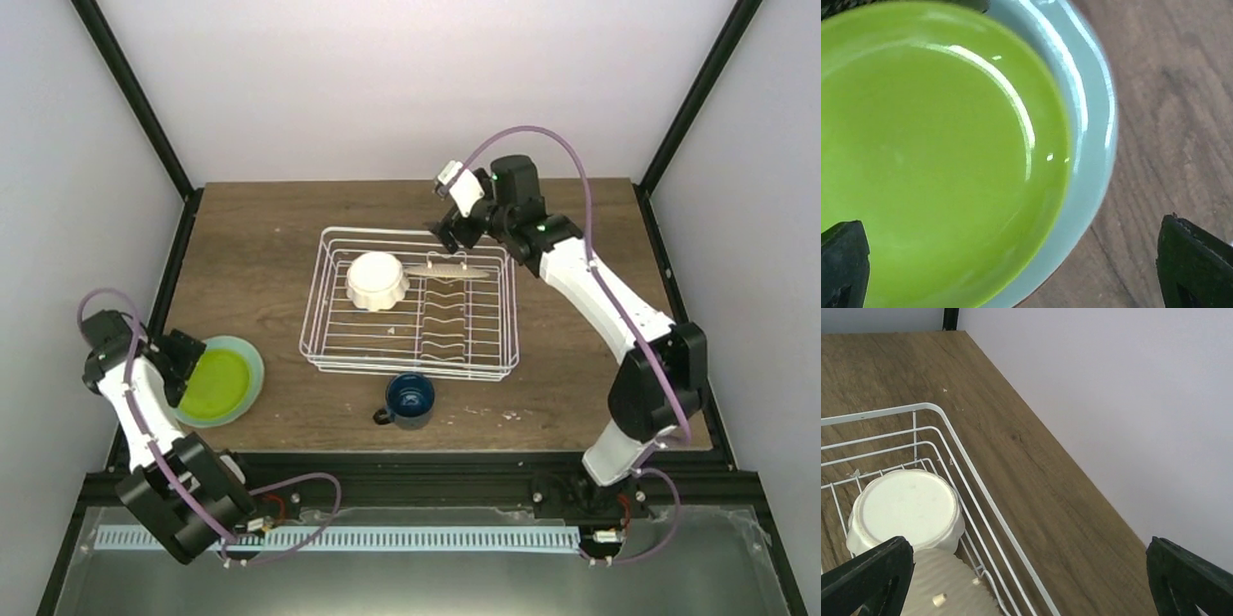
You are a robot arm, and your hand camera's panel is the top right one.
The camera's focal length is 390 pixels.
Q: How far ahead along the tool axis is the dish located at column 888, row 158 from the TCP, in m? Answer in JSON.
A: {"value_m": 0.077}
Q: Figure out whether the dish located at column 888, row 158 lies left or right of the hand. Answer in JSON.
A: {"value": "left"}
